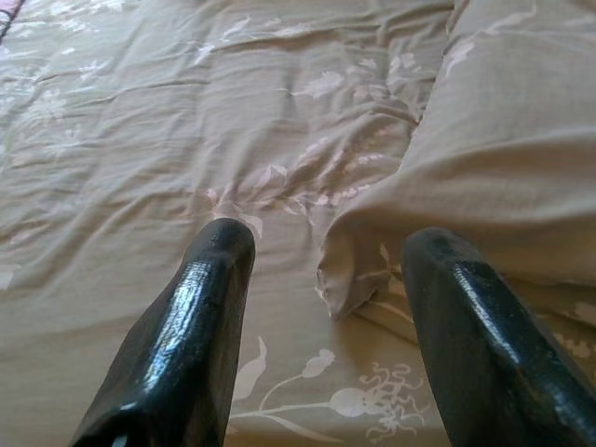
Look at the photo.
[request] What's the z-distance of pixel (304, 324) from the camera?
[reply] Along the camera's viewing axis, pixel (304, 324) is 34.0cm out.
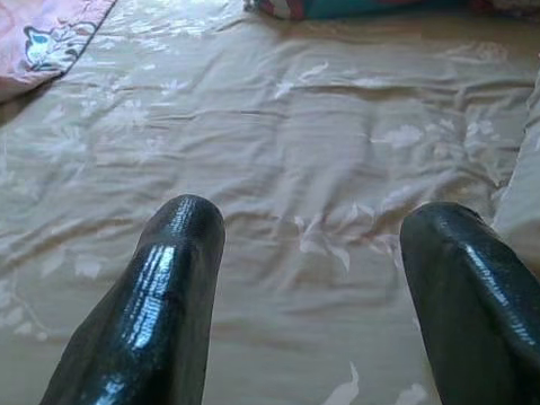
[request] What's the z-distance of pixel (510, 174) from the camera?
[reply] Along the camera's viewing axis, pixel (510, 174) is 61.6cm out.
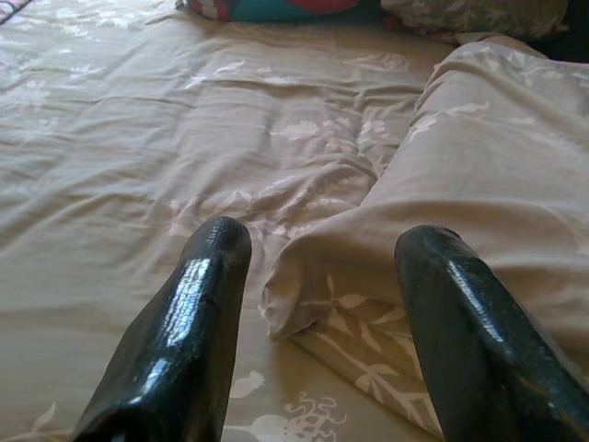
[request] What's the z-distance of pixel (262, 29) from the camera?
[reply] Along the camera's viewing axis, pixel (262, 29) is 84.1cm out.
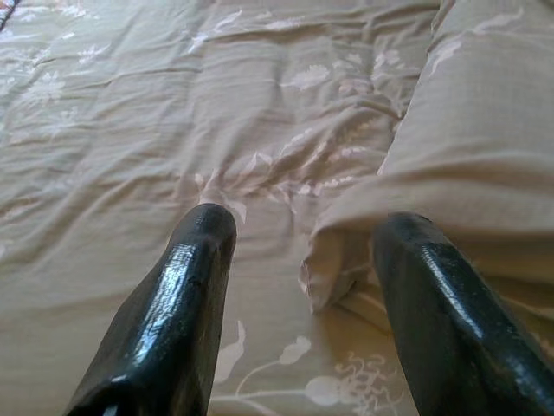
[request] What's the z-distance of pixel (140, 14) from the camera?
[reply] Along the camera's viewing axis, pixel (140, 14) is 68.5cm out.
